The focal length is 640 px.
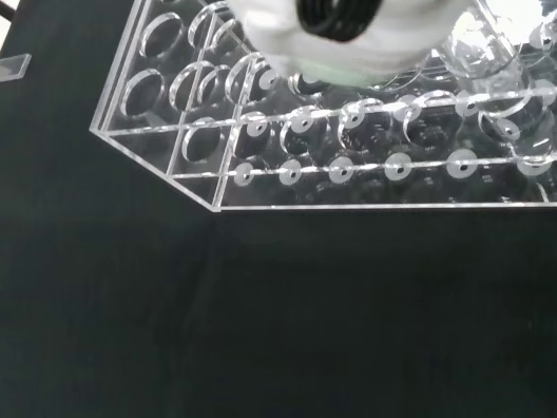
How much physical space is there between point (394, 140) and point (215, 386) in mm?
115

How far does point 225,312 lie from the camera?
0.849ft

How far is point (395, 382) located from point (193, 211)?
123 mm

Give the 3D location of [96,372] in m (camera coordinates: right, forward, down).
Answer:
(-0.079, 0.283, 0.071)

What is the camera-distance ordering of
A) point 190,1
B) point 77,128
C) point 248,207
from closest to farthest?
point 190,1, point 248,207, point 77,128

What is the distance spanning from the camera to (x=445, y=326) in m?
0.210

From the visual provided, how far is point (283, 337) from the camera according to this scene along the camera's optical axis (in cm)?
24.0

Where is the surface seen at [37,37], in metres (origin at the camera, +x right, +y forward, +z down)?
(-0.159, 0.429, -0.114)

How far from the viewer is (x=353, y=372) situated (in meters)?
0.221

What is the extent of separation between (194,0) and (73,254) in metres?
0.145

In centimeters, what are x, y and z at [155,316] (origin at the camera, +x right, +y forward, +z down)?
(-5.3, 27.8, 4.6)

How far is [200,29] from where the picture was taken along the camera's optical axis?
0.247 m

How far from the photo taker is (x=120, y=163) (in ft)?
1.089

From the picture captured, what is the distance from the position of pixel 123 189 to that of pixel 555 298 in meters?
0.207

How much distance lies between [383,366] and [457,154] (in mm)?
78

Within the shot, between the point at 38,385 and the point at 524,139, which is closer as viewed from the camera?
the point at 524,139

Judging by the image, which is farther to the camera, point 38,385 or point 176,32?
point 38,385

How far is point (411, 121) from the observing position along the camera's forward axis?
0.779 ft

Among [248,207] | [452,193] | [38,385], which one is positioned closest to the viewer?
[452,193]

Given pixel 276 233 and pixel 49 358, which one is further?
pixel 49 358

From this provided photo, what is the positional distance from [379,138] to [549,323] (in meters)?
0.089

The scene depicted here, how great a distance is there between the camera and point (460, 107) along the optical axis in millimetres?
229

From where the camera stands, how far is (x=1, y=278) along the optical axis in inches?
13.60
